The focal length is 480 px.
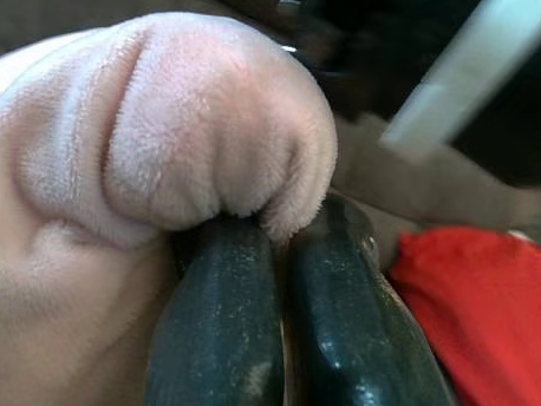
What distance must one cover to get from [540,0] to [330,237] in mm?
51

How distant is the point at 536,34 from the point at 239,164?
5.5 centimetres

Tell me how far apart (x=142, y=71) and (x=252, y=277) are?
34mm

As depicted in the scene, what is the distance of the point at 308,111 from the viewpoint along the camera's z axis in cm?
7.2

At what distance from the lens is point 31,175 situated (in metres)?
0.07

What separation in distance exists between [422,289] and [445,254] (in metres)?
0.08

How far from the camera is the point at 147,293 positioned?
0.274 feet

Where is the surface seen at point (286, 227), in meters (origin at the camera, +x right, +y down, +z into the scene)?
(0.002, 0.004, 0.076)

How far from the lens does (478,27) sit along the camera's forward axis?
81 millimetres

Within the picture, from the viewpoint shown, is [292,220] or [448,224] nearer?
[292,220]

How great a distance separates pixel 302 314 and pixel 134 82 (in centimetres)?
4.1

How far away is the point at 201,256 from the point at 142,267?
18mm

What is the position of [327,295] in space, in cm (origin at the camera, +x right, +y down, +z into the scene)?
(0.7, 1.2, 6.4)

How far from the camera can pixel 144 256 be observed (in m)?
0.08

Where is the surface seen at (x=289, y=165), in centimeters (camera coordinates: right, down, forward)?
(0.3, -0.6, 7.3)

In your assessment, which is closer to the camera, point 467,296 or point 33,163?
point 33,163

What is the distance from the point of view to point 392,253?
0.91 meters

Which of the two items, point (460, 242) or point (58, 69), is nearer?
point (58, 69)

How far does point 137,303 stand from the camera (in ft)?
0.27

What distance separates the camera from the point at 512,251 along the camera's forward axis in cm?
92.4

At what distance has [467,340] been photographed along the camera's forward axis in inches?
31.43
